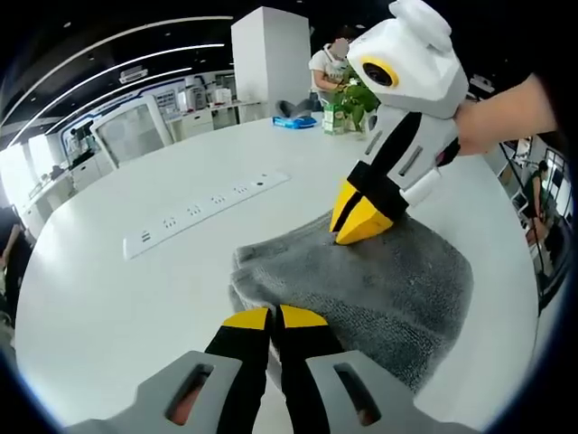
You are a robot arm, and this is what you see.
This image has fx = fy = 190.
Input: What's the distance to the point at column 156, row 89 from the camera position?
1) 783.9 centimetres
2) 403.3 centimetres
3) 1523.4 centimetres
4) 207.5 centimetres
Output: 2) 403.3 centimetres
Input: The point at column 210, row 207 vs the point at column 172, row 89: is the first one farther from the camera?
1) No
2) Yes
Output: 1) No
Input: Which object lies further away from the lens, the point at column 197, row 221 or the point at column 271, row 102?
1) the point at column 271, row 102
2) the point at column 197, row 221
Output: 1) the point at column 271, row 102
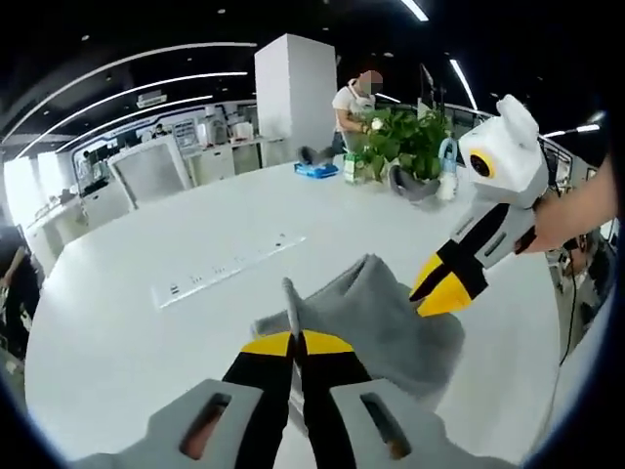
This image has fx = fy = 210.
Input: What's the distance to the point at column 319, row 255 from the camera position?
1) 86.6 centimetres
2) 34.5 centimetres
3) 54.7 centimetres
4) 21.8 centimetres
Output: 2) 34.5 centimetres
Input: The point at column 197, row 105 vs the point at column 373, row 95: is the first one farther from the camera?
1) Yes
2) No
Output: 1) Yes
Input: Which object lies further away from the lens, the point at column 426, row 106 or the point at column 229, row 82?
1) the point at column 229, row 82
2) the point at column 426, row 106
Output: 1) the point at column 229, row 82
